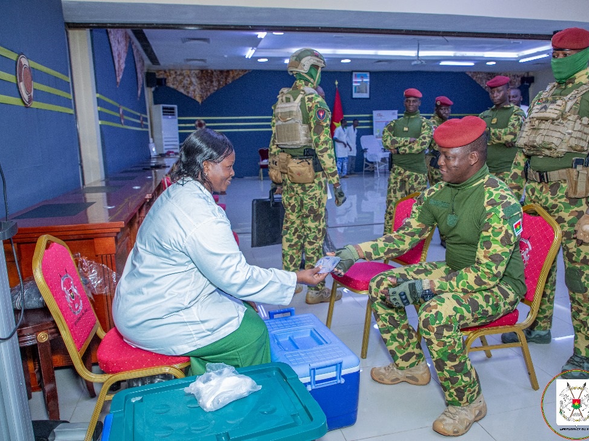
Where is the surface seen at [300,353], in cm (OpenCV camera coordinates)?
(2, 51, 172)

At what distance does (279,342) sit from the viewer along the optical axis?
1828mm

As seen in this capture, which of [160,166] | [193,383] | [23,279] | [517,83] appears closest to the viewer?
[193,383]

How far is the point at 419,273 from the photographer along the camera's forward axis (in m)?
2.16

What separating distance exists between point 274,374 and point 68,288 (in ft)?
2.85

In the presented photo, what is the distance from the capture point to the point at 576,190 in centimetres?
216

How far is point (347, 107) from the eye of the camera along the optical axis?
482 inches

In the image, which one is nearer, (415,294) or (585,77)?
(415,294)

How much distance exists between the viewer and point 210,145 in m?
1.61

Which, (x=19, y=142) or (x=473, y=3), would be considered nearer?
(x=19, y=142)

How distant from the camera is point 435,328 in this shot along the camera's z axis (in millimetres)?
1729

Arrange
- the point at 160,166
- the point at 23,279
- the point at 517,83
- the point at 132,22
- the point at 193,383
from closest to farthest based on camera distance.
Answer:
the point at 193,383
the point at 23,279
the point at 132,22
the point at 160,166
the point at 517,83

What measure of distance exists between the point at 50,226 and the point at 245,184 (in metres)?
8.46

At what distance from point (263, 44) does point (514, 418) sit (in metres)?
8.17

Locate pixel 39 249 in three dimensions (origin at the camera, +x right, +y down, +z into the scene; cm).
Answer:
(-87, 10, 155)

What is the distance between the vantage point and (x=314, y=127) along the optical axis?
10.7 ft

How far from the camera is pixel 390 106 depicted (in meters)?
12.5

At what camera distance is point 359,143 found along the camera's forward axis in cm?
1243

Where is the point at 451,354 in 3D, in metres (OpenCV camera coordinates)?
(0.61, 0.52, 1.74)

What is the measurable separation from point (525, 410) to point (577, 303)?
648 mm

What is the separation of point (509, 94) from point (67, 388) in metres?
4.78

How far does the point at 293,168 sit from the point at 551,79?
12.0m

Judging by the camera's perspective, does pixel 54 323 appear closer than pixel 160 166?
Yes
